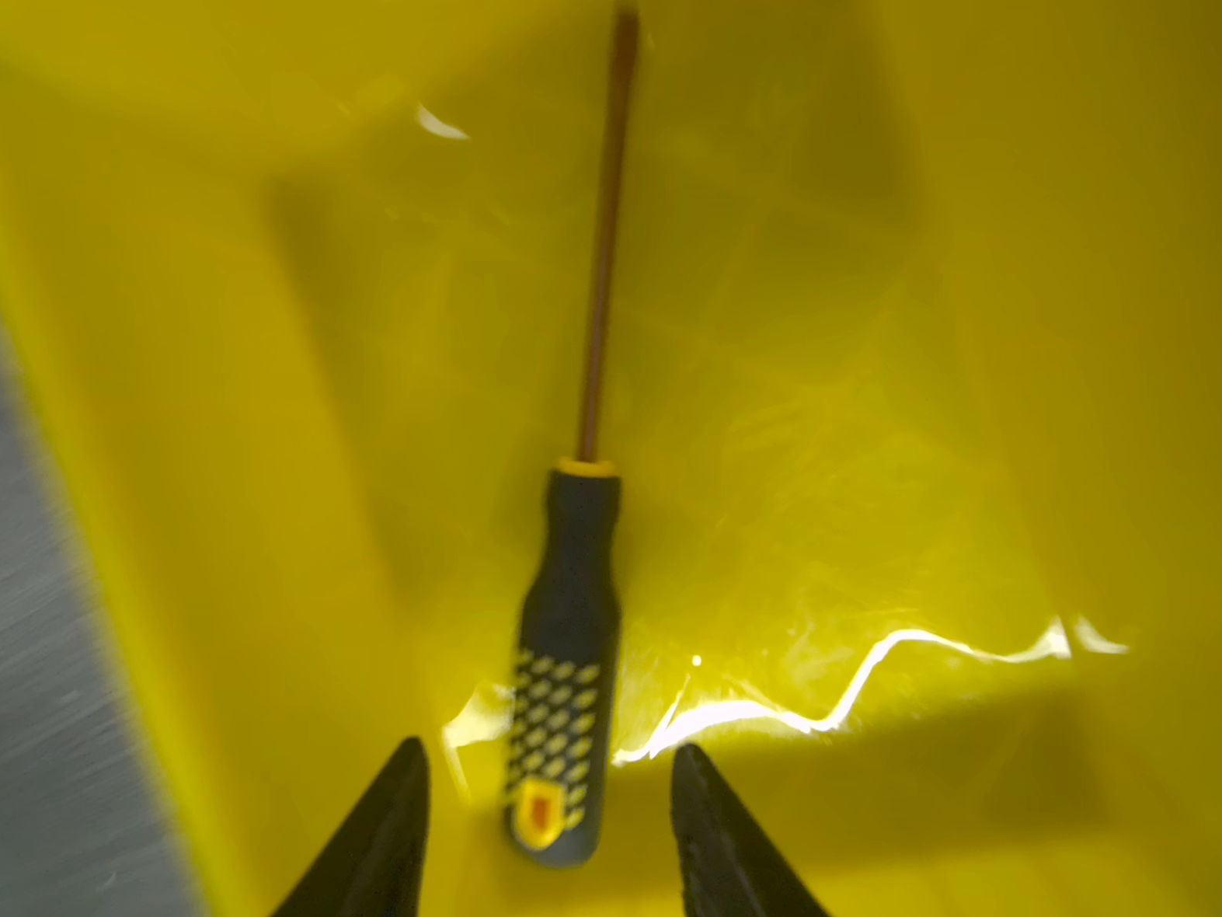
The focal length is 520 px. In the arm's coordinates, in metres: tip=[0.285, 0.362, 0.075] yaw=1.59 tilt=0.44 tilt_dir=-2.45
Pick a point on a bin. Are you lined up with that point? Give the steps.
Bin: pixel (966, 325)
Where the gripper would land: (617, 657)
Gap right in the picture ≈ 0.073 m
Gap up in the picture ≈ 0.077 m
Picture right, in the arm's axes = (cos(yaw), sin(yaw)) = (cos(1.59), sin(1.59)) = (-0.019, 1.000)
Picture up, in the arm's axes = (-sin(yaw), cos(yaw)) = (-1.000, -0.019)
Move = gap right × picture right + gap up × picture up = 0.073 × (-0.019, 1.000) + 0.077 × (-1.000, -0.019) = (-0.078, 0.072) m
New position = tip + move = (0.285, 0.362) + (-0.078, 0.072) = (0.207, 0.434) m
Distance to move = √((-0.078)² + 0.072²) = 0.106 m
Lined up (within 0.02 m)? 0.106 ≥ 0.02, so no
